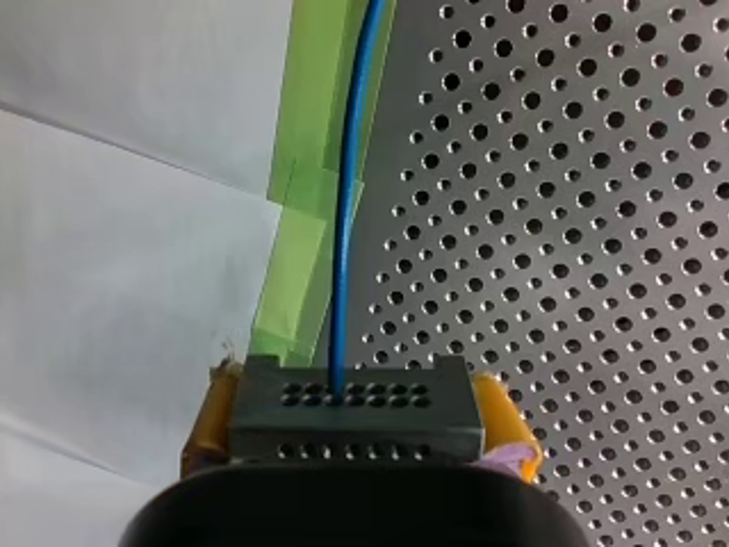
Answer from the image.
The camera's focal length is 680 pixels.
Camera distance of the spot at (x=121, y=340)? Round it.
It's roughly 45 cm from the lens.
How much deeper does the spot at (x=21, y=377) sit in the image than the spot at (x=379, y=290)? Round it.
It's 10 cm deeper.
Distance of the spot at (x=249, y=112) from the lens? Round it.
Approximately 37 cm.
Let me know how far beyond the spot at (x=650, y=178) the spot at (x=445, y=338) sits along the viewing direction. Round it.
The spot at (x=445, y=338) is farther by 5 cm.
